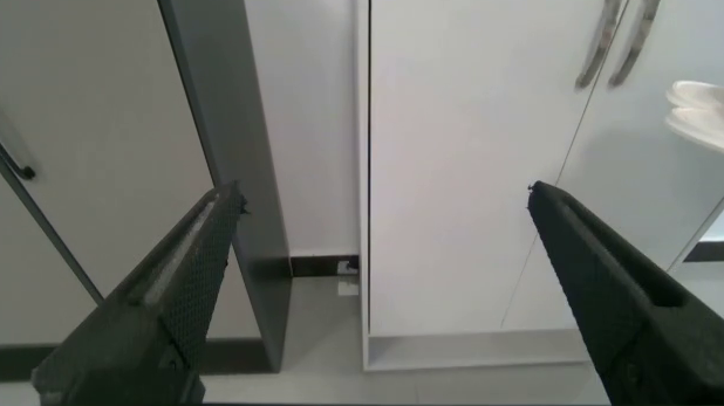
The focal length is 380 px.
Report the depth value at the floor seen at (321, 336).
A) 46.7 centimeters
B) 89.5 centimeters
B

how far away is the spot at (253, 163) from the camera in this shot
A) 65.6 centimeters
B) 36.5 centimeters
A

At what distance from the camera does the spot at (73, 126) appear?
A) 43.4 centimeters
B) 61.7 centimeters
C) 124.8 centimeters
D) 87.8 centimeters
A

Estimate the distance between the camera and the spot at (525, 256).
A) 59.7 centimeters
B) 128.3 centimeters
A

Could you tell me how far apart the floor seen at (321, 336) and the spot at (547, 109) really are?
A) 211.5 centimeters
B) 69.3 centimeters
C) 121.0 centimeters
B

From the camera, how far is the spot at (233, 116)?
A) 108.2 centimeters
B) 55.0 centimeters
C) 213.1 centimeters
B

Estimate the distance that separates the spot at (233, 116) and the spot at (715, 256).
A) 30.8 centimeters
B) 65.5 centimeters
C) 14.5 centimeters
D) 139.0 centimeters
D

